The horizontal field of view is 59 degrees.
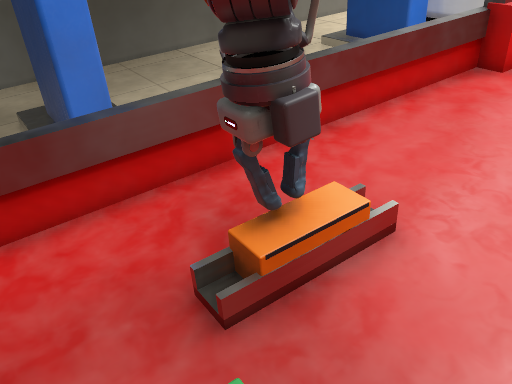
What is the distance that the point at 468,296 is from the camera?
1.277 feet

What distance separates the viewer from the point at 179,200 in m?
0.549

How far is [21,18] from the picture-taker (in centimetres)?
249.8

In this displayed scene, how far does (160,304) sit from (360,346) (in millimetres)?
175

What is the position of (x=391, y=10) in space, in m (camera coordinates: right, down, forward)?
(1.109, -1.485, 3.705)

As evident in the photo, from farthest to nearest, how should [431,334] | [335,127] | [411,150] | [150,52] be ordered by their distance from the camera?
[150,52] > [335,127] > [411,150] > [431,334]

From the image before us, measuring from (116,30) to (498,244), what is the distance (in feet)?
13.649

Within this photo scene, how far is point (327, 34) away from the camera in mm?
4260

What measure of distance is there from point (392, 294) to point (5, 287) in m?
0.362

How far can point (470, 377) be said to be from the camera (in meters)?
0.324

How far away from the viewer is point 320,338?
0.361 metres

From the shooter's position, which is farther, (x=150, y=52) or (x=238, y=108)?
(x=150, y=52)

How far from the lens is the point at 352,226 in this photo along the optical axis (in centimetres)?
42.3

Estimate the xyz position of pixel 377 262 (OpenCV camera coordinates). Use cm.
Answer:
(11.6, 6.7, 43.3)

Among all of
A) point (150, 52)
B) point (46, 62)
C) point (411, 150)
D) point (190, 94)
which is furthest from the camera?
point (150, 52)

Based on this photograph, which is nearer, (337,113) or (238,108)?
(238,108)

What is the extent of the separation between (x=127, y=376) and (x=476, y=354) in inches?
10.35

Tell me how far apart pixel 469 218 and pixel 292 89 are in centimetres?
27.5

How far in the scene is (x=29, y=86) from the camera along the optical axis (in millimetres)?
3713

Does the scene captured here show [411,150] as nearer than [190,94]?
No

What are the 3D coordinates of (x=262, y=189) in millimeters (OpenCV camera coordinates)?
(6, -2, 386)

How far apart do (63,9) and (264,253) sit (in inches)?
86.70

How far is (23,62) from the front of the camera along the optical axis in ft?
12.166
